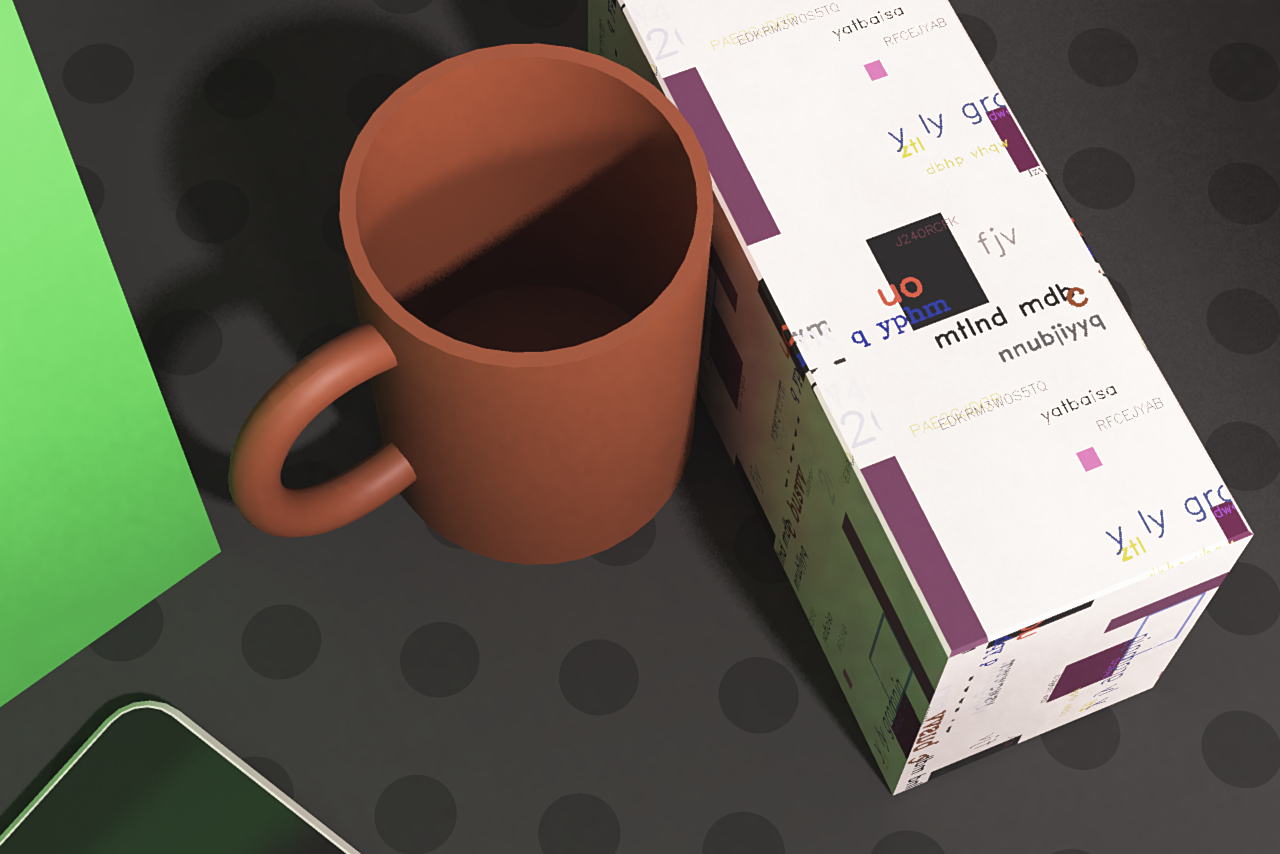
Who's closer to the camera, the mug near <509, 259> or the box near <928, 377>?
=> The box
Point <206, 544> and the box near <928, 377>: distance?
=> Approx. 16.4 cm
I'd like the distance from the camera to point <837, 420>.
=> Approx. 43.3 cm
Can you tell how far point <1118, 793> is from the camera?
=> Approx. 49.4 cm
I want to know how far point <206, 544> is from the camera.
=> Approx. 50.5 cm
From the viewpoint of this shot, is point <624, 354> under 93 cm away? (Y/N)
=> Y
